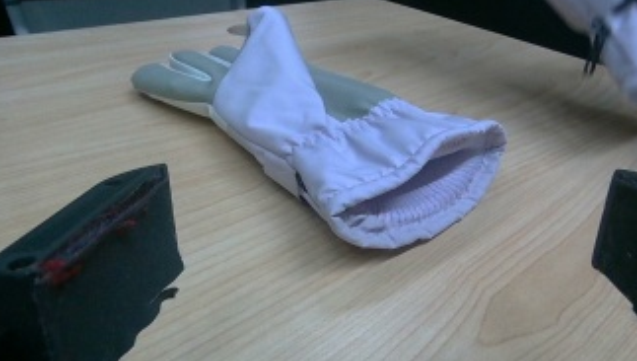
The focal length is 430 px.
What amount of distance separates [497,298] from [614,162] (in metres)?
0.154

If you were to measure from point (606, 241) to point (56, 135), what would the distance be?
286mm

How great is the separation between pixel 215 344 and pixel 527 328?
0.371 feet

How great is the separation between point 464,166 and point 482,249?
1.79 inches

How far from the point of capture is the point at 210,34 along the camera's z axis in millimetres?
450

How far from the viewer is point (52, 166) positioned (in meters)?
0.237

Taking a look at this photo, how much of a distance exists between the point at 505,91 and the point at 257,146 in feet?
0.764

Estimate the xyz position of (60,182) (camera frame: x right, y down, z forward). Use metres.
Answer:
(-0.132, 0.001, 0.226)

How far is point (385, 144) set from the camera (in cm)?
20.1

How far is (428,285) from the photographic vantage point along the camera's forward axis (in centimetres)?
17.4

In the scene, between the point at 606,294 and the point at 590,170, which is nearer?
the point at 606,294

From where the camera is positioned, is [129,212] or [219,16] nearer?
[129,212]

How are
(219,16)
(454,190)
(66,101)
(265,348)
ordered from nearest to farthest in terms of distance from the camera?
(265,348)
(454,190)
(66,101)
(219,16)

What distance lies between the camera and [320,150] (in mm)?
198

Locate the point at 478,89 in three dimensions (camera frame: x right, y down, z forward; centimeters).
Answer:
(13.3, -7.6, 34.7)

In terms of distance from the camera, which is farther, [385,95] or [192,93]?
[192,93]

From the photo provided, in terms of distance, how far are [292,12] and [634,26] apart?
386 mm

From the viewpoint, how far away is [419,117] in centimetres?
22.5

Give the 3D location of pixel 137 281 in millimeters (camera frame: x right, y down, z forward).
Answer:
(-31, 17, 77)

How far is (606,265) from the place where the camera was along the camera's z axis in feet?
0.276

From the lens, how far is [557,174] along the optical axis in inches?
9.58

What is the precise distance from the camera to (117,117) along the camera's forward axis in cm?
28.7

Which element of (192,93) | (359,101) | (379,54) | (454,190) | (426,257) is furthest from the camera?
(379,54)
